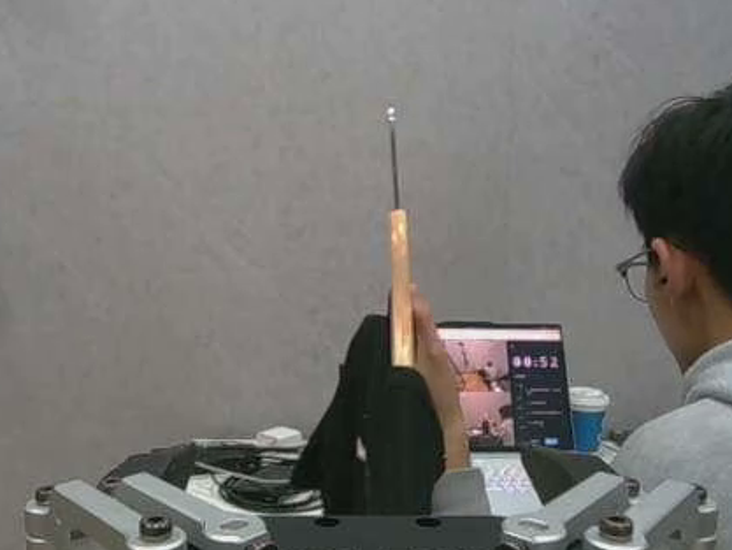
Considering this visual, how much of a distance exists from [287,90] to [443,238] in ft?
1.432

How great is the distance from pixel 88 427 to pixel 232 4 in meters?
0.905

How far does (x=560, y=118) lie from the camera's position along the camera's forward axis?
4.768 ft

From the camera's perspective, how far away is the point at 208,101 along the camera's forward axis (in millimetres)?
1375

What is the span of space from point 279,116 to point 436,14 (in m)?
0.377

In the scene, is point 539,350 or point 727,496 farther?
point 539,350

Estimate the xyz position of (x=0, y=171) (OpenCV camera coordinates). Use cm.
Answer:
(-72.8, -20.7, 133.6)

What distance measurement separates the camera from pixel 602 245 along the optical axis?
147.6cm

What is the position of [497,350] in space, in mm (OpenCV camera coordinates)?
(240, 139, 1271)

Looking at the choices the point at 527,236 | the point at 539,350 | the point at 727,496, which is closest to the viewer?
the point at 727,496

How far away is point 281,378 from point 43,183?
0.621 meters

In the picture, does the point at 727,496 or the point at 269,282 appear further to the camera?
the point at 269,282

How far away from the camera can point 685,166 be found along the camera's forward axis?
1.826 ft

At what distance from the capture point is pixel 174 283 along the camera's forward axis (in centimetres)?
138.3

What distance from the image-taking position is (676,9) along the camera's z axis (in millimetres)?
1468

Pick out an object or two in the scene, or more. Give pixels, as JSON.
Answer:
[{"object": "light wooden hanger", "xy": [401, 285]}]

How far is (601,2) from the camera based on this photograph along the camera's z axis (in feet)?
4.759

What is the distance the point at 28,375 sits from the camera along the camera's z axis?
1358 mm
